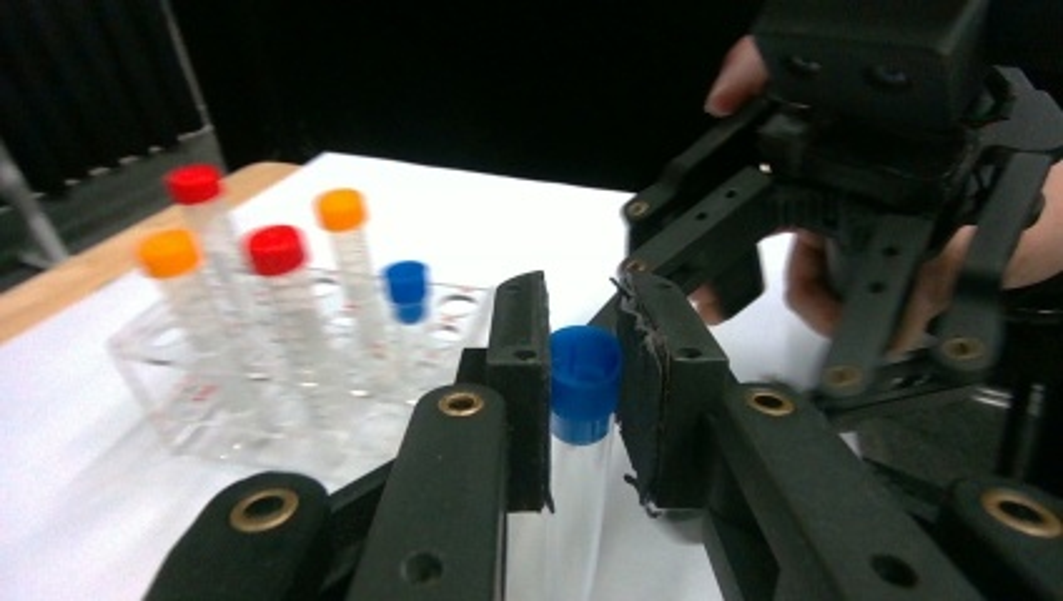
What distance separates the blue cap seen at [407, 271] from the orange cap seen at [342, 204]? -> 0.060 metres
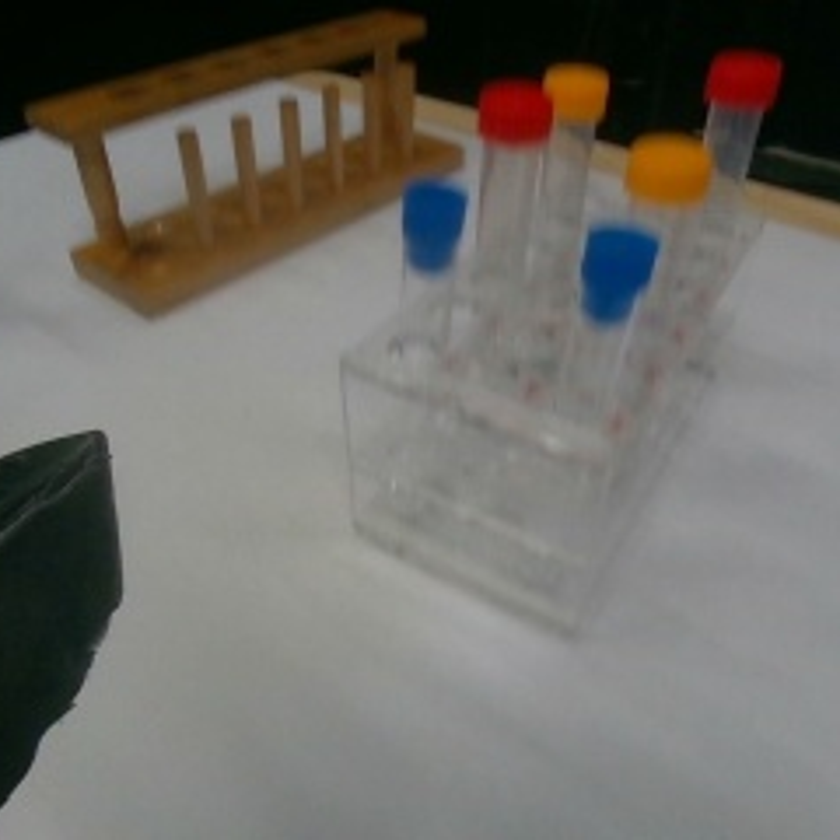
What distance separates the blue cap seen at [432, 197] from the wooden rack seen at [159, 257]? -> 0.232 metres
